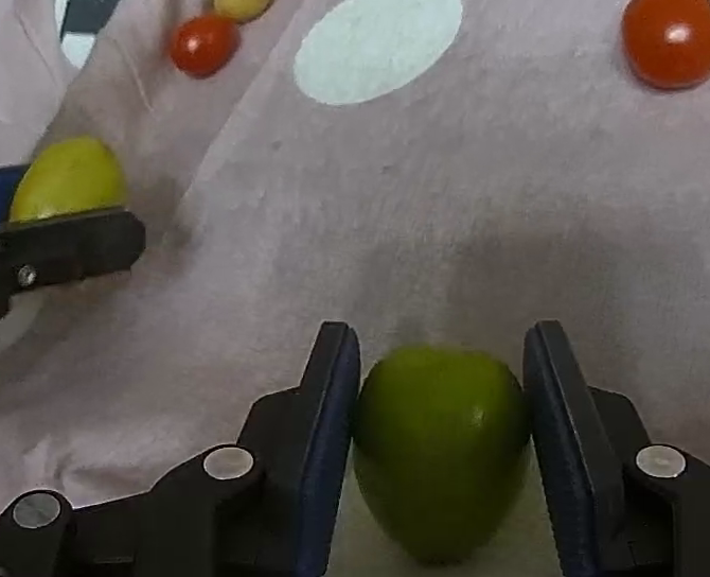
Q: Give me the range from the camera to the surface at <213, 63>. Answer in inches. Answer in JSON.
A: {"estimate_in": 10.3}
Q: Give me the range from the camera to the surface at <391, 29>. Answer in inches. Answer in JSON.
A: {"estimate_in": 9.1}
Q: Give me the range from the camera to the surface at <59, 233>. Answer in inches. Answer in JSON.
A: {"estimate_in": 6.1}
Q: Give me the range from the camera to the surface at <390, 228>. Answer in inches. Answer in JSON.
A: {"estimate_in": 7.3}
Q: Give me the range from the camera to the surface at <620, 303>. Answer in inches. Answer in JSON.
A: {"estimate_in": 5.6}
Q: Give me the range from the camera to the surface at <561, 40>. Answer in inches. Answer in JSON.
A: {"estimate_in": 7.6}
